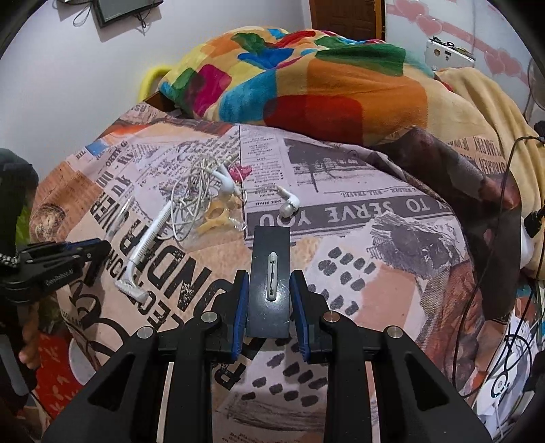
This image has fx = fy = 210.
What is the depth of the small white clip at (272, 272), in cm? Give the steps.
Real size ~ 3.1 cm
Endpoints: (271, 301), (273, 251)
Size in the image = sqrt((273 - 271)**2 + (301 - 251)**2) = 50 px
Distance from the camera = focal length * real size / size in the image = 210 * 3.1 / 50 = 13.0 cm
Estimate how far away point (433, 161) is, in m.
0.181
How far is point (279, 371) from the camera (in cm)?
11.4
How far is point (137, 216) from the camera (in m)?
0.214
